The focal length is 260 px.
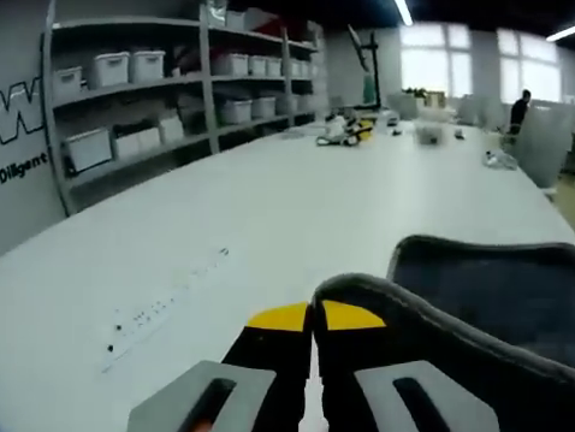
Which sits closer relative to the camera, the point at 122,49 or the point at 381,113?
the point at 381,113

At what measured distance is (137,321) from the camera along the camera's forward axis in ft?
0.829

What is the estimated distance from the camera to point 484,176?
537 mm

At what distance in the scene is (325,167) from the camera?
72.5 cm

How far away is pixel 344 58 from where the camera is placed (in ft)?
15.500

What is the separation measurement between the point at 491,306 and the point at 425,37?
5.929 meters

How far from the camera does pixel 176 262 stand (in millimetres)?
365

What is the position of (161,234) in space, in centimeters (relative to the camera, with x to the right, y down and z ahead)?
(-24.4, 4.0, 45.3)

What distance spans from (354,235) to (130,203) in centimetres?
60.2

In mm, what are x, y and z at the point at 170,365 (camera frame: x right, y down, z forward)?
(-118, 150, 202)

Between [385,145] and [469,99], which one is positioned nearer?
[385,145]

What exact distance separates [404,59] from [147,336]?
593.3 cm

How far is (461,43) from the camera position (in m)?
3.484

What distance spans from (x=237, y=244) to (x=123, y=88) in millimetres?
1898

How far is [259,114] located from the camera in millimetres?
3183

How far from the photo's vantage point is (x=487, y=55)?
10.731 ft

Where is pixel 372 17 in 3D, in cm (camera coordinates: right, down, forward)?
(179.4, -434.4, 412.2)

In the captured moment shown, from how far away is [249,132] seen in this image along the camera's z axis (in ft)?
11.363

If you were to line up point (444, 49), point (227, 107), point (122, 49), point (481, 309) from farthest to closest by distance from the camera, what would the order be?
point (444, 49) > point (227, 107) > point (122, 49) > point (481, 309)

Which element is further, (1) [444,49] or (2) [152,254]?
(1) [444,49]

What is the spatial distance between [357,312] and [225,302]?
22.0 centimetres

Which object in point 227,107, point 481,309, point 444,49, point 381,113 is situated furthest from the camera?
point 444,49

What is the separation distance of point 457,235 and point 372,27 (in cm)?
596.1
